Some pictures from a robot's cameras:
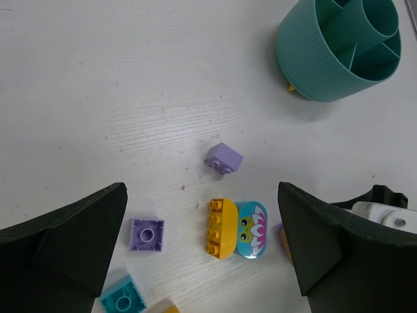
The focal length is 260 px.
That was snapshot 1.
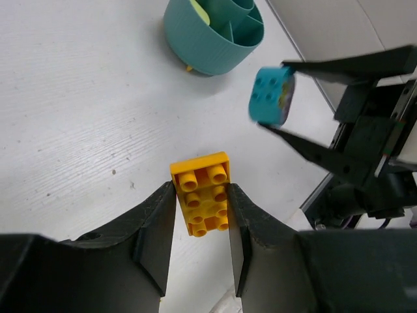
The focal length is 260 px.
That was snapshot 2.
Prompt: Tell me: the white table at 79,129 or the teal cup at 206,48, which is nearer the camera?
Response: The white table.

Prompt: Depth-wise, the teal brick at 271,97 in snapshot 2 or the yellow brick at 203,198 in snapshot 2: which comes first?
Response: The yellow brick.

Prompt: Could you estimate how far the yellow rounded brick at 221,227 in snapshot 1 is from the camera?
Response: 271 mm.

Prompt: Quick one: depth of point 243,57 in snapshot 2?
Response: 394 mm.

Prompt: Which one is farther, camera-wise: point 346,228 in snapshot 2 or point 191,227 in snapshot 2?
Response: Point 346,228 in snapshot 2.

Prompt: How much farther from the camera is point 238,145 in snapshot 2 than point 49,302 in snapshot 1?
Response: 351 mm.

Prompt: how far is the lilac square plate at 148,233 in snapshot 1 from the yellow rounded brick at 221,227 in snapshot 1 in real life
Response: 75 mm.

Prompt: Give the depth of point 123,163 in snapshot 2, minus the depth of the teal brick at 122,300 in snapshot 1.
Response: 78 mm.

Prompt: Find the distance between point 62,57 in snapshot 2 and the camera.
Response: 313 mm.

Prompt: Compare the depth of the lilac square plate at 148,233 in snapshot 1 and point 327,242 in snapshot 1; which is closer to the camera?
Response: Point 327,242 in snapshot 1.

